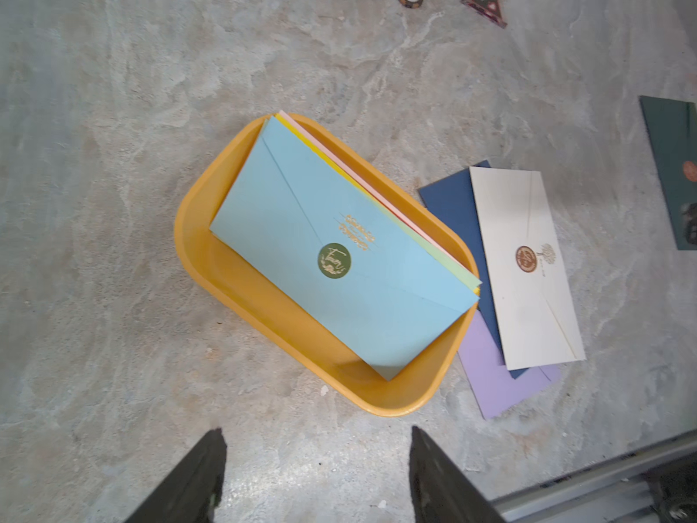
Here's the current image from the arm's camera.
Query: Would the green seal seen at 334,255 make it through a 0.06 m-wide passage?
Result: yes
